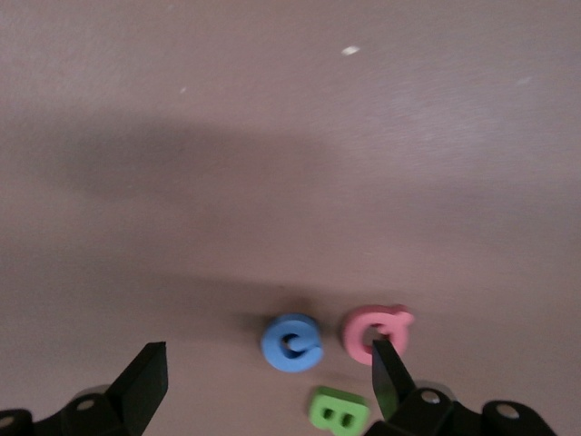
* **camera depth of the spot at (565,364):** 199 mm
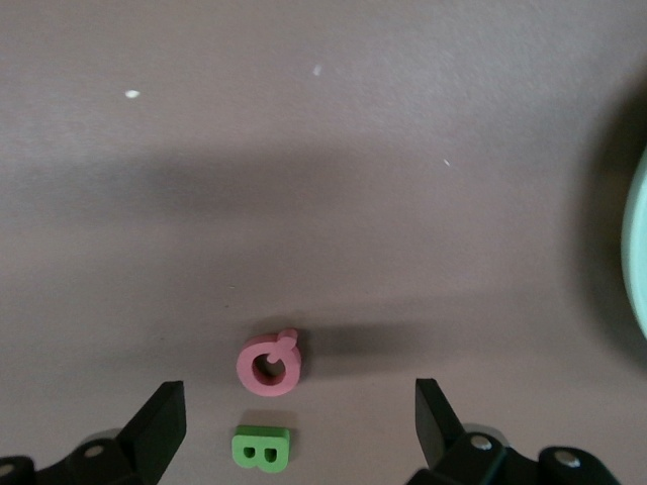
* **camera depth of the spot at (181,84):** 169 mm
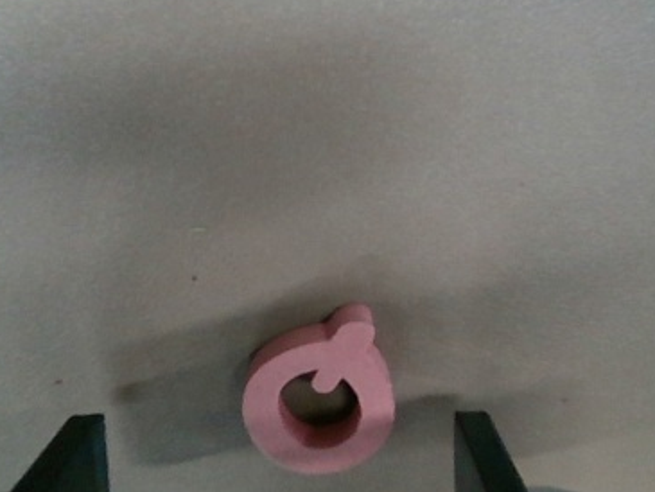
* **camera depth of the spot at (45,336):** 153 mm
